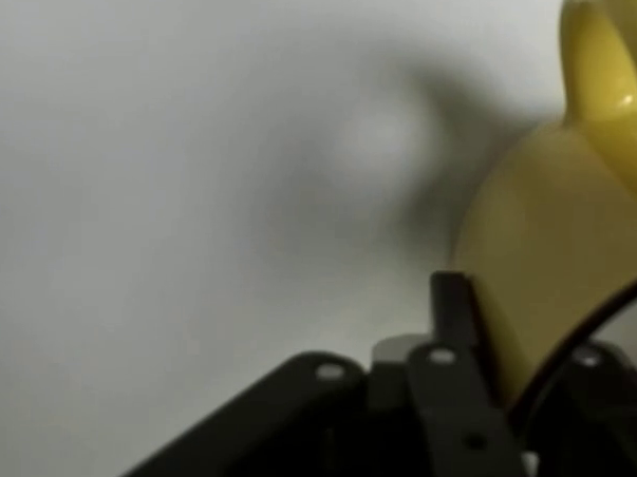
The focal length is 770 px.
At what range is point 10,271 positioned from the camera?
19.6cm

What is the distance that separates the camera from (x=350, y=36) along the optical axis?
180mm

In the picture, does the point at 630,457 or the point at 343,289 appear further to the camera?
the point at 343,289

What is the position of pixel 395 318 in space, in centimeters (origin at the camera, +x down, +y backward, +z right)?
(2.1, -20.1, 2.0)

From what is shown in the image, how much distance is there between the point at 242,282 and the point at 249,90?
1.88 inches

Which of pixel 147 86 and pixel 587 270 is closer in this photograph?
pixel 587 270

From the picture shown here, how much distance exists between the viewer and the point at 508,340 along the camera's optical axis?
0.14 metres

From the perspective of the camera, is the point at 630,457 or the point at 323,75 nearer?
the point at 630,457

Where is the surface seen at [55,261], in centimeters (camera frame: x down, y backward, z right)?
(0.6, -19.5, -6.5)

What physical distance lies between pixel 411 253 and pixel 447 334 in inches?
2.21

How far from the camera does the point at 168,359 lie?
20.1 centimetres

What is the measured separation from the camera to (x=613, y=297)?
121mm

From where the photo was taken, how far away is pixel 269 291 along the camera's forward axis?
0.20 m

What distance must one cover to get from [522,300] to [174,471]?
0.07 m

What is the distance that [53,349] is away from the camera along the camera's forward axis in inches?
7.91

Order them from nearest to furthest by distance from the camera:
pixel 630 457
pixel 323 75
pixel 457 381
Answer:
pixel 630 457, pixel 457 381, pixel 323 75

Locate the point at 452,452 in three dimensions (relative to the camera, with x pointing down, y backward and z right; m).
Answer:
(0.026, -0.095, 0.017)

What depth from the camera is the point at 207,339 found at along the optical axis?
199 millimetres

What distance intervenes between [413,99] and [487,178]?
0.03 metres

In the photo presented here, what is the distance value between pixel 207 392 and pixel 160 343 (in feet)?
0.07

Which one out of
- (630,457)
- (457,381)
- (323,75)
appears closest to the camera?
(630,457)

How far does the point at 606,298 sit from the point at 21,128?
138 millimetres

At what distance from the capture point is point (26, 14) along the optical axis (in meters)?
0.18
